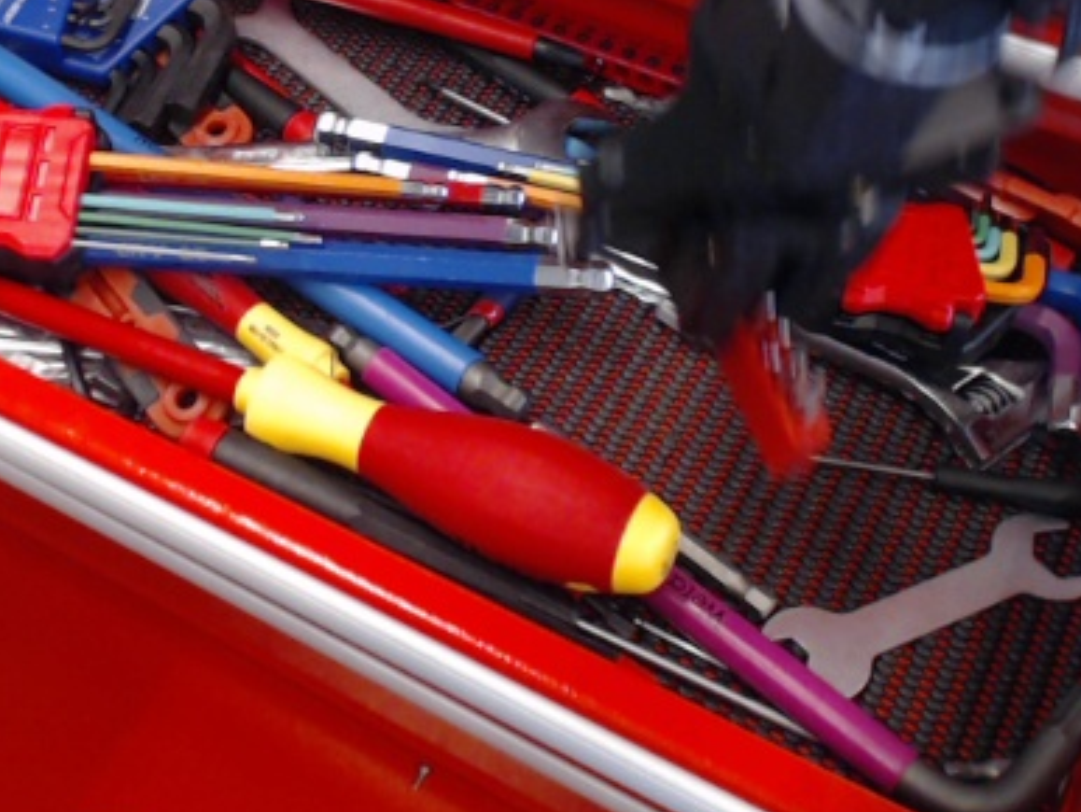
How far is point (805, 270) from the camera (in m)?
0.375
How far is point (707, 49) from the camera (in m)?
0.351
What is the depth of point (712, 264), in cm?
34.8
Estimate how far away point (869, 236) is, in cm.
35.4
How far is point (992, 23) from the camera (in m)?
0.298
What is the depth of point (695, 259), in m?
0.354
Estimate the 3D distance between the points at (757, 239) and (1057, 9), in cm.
7.9
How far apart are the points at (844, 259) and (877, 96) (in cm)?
5.9
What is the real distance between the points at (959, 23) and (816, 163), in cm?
4.5
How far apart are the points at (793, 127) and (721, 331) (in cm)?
6.8
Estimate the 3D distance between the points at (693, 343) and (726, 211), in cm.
4.4
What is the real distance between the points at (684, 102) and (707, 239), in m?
0.029
